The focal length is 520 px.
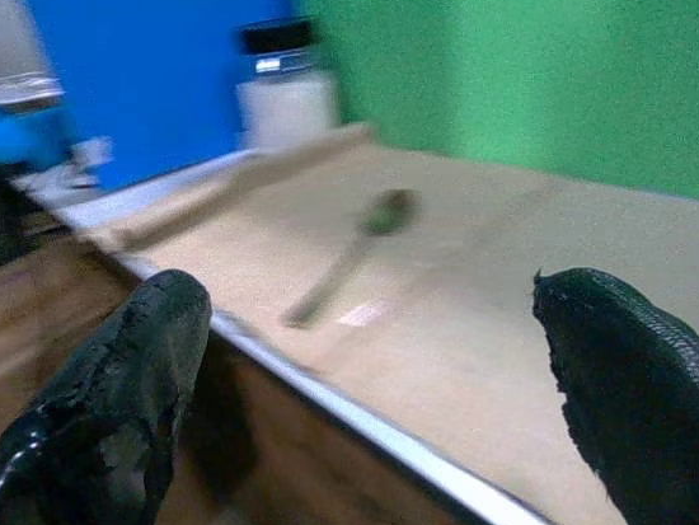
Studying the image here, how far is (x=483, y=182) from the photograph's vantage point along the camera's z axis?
1.600ft

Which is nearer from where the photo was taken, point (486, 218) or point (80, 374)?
point (80, 374)

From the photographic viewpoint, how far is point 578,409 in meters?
0.089

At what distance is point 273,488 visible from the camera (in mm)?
737

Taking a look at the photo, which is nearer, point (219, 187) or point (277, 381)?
point (277, 381)

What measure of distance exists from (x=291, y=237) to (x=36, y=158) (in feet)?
1.753

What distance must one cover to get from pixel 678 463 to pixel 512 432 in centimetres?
18.4

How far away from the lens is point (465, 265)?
36.8 cm

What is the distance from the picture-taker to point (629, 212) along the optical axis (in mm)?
402

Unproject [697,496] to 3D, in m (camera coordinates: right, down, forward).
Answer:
(0.042, 0.028, 0.063)

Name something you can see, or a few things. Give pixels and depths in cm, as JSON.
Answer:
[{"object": "spoon", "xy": [347, 258], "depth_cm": 39.8}]

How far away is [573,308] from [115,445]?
0.236 ft

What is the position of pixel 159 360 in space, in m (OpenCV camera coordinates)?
(-0.028, 0.015, 0.076)

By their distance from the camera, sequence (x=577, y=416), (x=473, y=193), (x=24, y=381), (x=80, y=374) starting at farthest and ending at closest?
(x=24, y=381), (x=473, y=193), (x=577, y=416), (x=80, y=374)

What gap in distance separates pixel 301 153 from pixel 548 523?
17.85 inches

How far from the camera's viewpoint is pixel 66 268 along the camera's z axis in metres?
0.857

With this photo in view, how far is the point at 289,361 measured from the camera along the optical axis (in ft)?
0.989

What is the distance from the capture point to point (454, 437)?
0.791 ft
